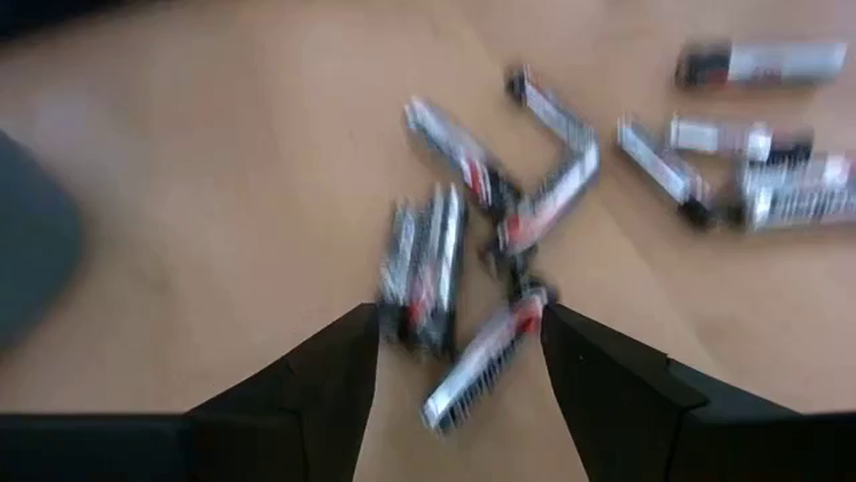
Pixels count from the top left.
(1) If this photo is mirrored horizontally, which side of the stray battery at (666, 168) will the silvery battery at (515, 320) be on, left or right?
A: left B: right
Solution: B
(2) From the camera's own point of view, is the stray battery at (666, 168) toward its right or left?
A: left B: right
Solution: B
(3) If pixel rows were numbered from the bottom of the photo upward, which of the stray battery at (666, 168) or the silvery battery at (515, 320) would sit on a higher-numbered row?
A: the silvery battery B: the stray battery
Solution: B
